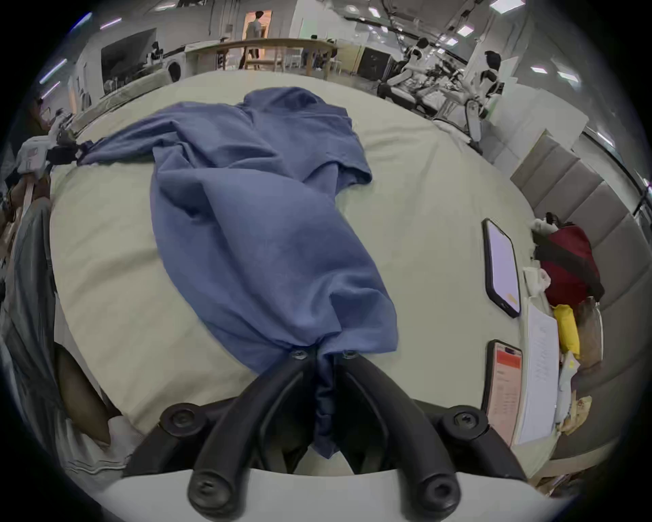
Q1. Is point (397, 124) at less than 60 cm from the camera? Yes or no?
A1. yes

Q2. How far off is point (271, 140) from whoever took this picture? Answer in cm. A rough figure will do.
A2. 20 cm

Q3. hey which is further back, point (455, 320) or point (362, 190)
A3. point (362, 190)

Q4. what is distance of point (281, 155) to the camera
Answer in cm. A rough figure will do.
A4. 19 cm

